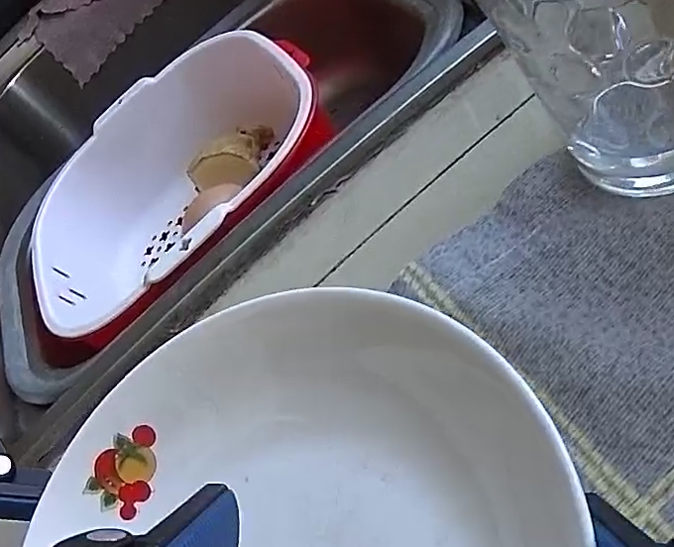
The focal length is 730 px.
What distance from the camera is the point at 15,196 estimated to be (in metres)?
0.629

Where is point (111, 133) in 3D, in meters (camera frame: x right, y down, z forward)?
(-0.161, -0.101, 0.503)

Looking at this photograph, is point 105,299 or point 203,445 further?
point 105,299

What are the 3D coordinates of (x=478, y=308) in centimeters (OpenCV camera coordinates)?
(4.7, 1.1, 24.1)

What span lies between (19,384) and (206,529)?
311 mm

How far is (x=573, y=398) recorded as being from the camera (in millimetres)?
206

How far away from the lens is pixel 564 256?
236mm

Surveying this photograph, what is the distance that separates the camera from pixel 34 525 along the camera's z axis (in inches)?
8.33

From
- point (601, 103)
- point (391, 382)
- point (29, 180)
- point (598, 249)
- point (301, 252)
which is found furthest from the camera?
point (29, 180)

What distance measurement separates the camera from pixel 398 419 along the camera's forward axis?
0.173m

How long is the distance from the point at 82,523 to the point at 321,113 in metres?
0.241

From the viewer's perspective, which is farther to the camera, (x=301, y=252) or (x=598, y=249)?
(x=301, y=252)

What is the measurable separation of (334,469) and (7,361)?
29.1cm

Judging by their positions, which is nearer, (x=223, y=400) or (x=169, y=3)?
(x=223, y=400)

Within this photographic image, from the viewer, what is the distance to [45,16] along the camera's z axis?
0.790 metres

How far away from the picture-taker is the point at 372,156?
1.058ft

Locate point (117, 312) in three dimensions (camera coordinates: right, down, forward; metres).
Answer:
(-0.111, 0.018, 0.361)

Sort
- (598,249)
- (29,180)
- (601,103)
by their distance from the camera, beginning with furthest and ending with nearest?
(29,180)
(598,249)
(601,103)

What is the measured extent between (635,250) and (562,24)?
8.1cm

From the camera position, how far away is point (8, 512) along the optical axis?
0.715 ft

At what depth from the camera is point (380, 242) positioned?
290 millimetres

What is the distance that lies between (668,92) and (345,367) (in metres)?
0.123

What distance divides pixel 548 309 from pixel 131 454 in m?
0.140
